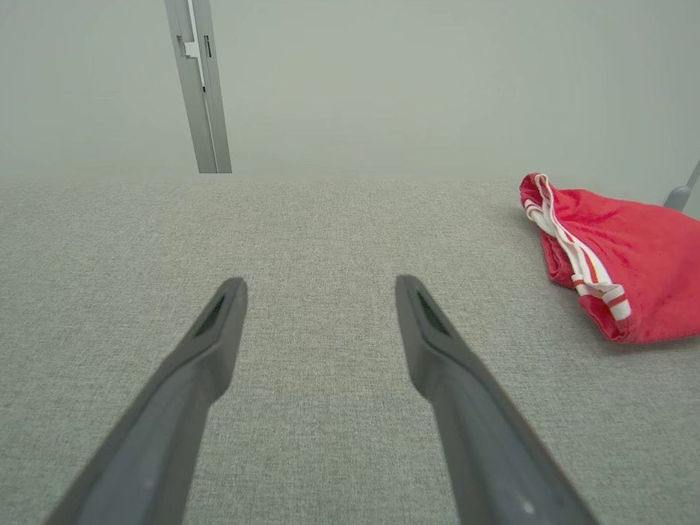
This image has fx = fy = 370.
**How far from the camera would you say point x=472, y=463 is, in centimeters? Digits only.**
6.5

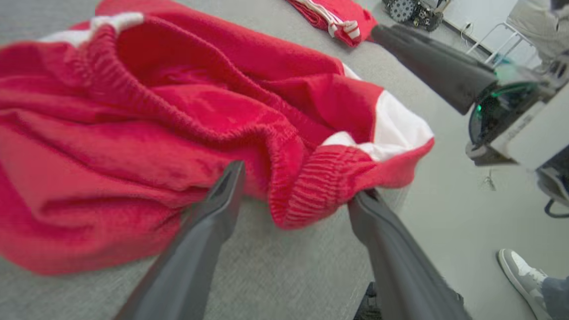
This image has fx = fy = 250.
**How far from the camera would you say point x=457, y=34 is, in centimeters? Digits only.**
278.5

